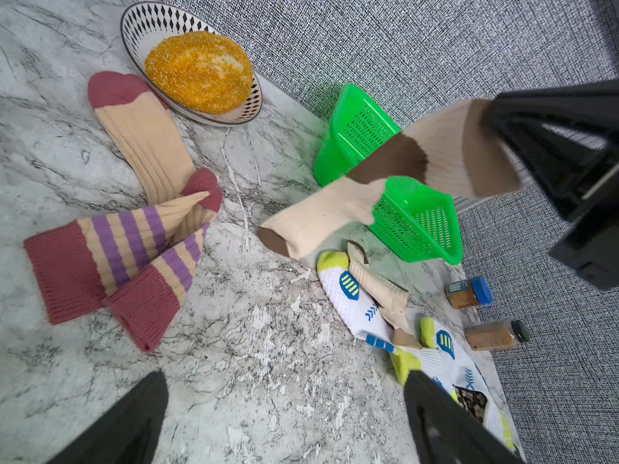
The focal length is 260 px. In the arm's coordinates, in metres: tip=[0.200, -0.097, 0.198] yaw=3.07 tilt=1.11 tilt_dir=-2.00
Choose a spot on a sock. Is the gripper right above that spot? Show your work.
Sock: at (320, 217)
Going straight down, the gripper lands at: (156, 392)
Error right in the picture ~ 0.117 m
Error up in the picture ~ 0.164 m
Picture right, in the arm's axes = (cos(yaw), sin(yaw)) = (cos(3.07), sin(3.07)) = (-0.997, 0.072)
Picture up, in the arm's axes = (-sin(yaw), cos(yaw)) = (-0.072, -0.997)
Move = error right * picture right + error up * picture up = 0.117 * (-0.997, 0.072) + 0.164 * (-0.072, -0.997) = (-0.128, -0.155) m
Target = tip + move = (0.200, -0.097) + (-0.128, -0.155) = (0.072, -0.252) m
Length of the move = sqrt((-0.128)**2 + (-0.155)**2) = 0.201 m
Lined up (within 0.02 m)? 0.201 >= 0.02, so no
